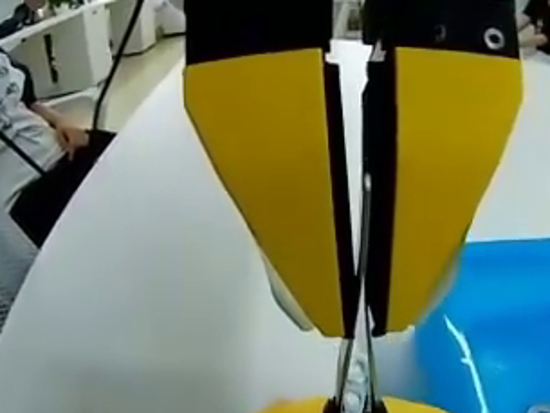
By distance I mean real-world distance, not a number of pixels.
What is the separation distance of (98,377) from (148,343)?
34 millimetres

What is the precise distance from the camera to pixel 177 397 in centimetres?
15.7

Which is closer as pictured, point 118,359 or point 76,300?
point 118,359

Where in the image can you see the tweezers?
[352,367]

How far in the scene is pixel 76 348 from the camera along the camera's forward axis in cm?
18.0

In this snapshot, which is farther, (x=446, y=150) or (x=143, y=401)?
(x=143, y=401)

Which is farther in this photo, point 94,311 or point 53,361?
point 94,311

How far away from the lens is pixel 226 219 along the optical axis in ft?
0.848

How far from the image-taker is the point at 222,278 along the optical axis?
0.216 m

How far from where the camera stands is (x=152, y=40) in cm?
405.0

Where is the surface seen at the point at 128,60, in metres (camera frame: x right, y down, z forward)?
(-1.633, -1.546, 3.697)

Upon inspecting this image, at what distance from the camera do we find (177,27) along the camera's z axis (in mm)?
4255

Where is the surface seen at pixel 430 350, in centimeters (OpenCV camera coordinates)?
(7.1, 6.9, 16.0)

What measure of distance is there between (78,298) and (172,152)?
17.0 centimetres

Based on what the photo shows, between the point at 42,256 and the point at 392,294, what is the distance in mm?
265

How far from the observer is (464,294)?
158 millimetres

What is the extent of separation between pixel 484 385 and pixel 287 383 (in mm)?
92

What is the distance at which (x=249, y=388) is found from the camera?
0.525 feet
